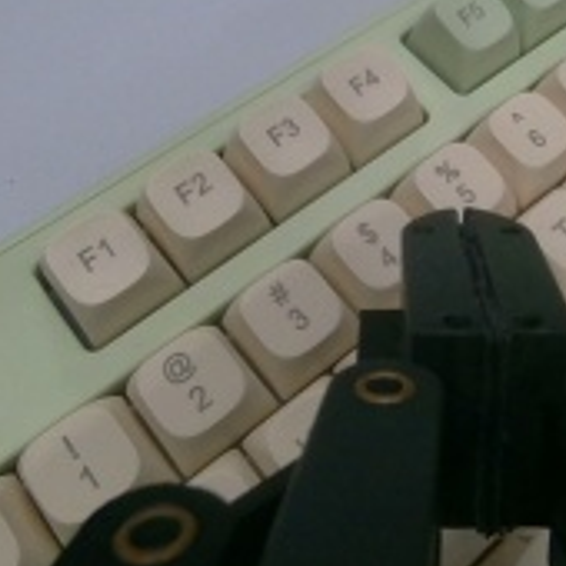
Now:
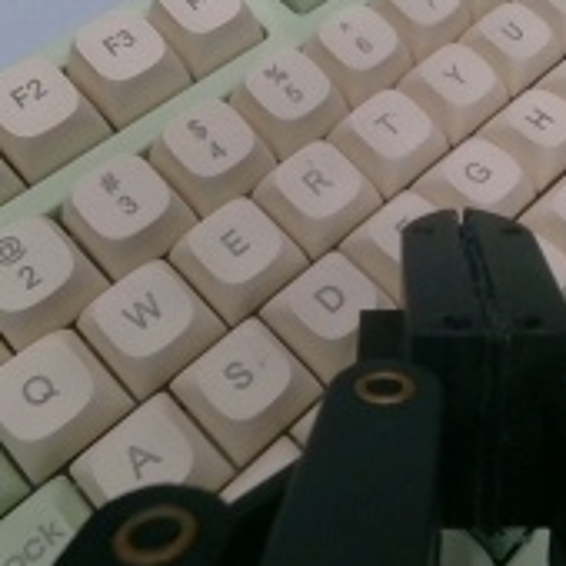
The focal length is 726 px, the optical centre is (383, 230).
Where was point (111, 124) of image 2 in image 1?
[271, 218]
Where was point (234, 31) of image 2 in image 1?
[398, 118]
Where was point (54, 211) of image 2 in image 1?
[217, 315]
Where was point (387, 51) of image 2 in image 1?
[562, 146]
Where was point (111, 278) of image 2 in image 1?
[280, 397]
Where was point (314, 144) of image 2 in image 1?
hidden
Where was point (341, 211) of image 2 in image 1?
hidden
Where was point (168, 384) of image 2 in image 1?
hidden
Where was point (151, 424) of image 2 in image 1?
out of view
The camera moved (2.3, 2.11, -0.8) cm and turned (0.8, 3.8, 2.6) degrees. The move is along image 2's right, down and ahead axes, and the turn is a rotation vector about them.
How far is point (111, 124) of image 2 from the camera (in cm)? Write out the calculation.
Same point in image 1: (271, 218)
Lens distortion: small
Without the rotation = (271, 218) rotated by (-0.8, -3.8, -2.6) degrees = (221, 234)
Parallax in x = 221 − 111 = 110 px
Pixels from centre = 221 − 383 = -162 px
Depth = (focal length × move right − pixels from centre × move ahead) ÷ parallax = (726 × 2.3 − (-162) × (-0.8)) ÷ 110 = (1669.8 − 129.6) ÷ 110 = 1540.2 ÷ 110 = 14.0 cm
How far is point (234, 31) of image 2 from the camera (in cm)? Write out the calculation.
Same point in image 1: (398, 118)
Lens distortion: small
Without the rotation = (398, 118) rotated by (-0.8, -3.8, -2.6) degrees = (345, 129)
Parallax in x = 345 − 234 = 111 px
Pixels from centre = 345 − 383 = -38 px
Depth = (focal length × move right − pixels from centre × move ahead) ÷ parallax = (726 × 2.3 − (-38) × (-0.8)) ÷ 111 = (1669.8 − 30.4) ÷ 111 = 1639.4 ÷ 111 = 14.8 cm
